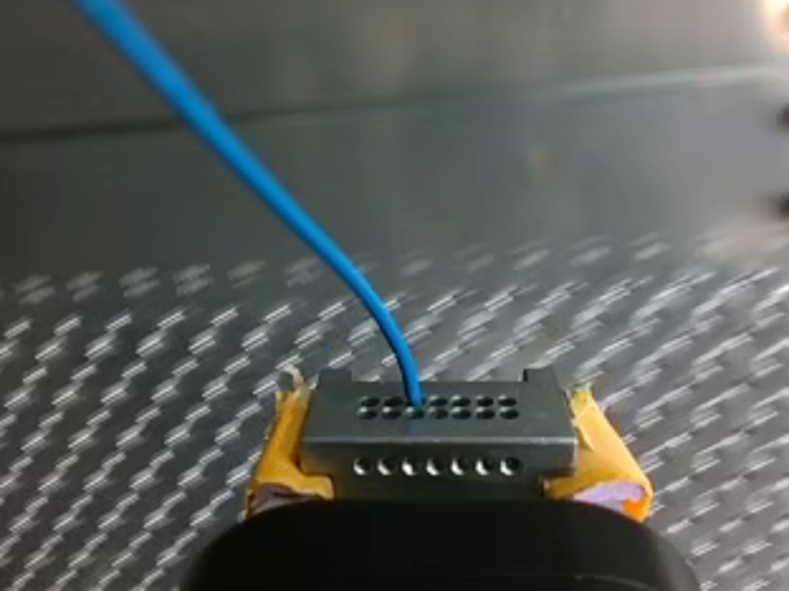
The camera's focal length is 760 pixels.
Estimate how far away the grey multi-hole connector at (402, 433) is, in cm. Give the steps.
True span ≈ 4.4 cm
Edges: (304, 433), (575, 433)
Apparent span = 575 - 304 = 271 px
Distance from the camera = focal length · true span / apparent span = 760 · 4.4 / 271 = 12.3 cm
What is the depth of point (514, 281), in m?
0.263
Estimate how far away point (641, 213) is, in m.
0.250
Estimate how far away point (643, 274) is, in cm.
25.8
